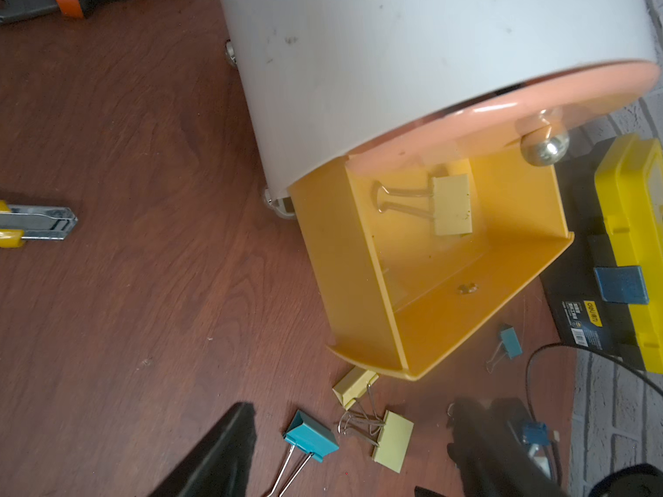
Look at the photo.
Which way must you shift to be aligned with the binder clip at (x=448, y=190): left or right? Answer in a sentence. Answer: To line up with the binder clip at (x=448, y=190), the gripper must shift right.
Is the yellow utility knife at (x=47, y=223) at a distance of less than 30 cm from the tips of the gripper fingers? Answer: Yep.
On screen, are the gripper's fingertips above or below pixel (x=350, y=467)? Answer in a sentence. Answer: The gripper's fingertips appear above pixel (x=350, y=467) in the image.
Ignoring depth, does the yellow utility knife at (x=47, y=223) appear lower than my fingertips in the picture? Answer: Nope.
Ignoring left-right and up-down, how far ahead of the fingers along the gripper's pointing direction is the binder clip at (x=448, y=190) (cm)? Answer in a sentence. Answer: Moving straight along its axis, the tool tip reaches the level of the binder clip at (x=448, y=190) after 18.3 cm.
